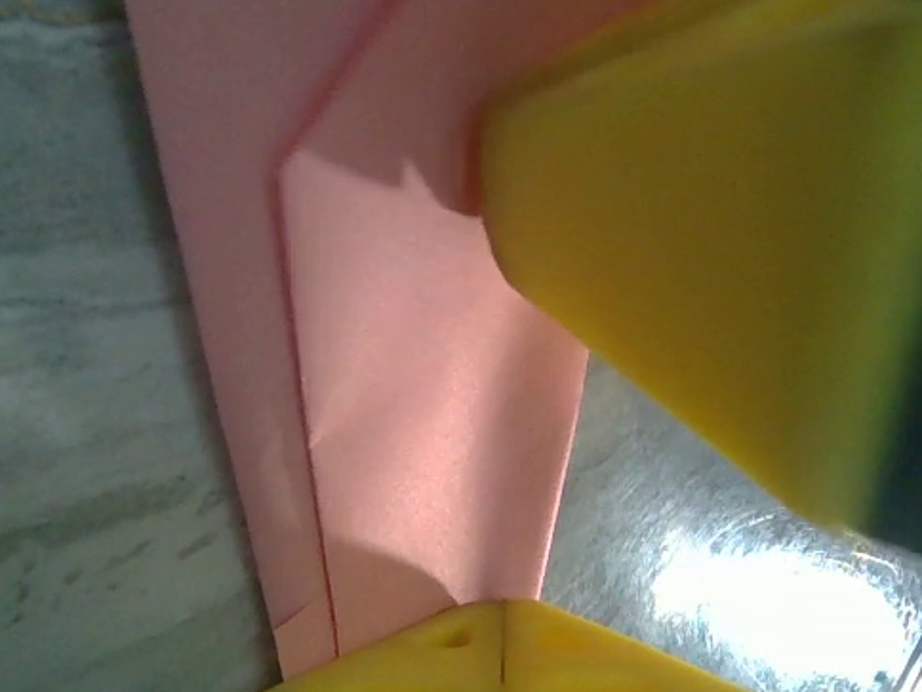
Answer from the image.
Relative to the gripper, how far over to the left or right is the creased salmon paper plane in centimetres? Tell me briefly.
Answer:
Roughly 1.4 cm to the left.
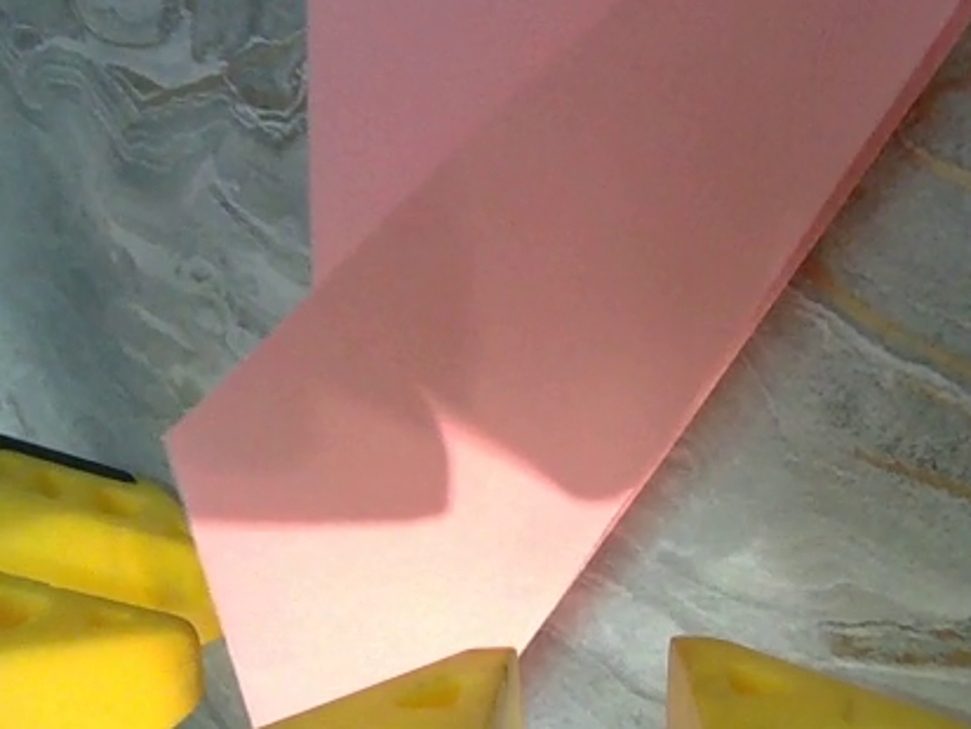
Relative to the gripper, how far over to the left or right is the pink paper at x=633, y=15 in centimetres? Tell me briefly.
Answer:
Roughly 0.4 cm to the right.
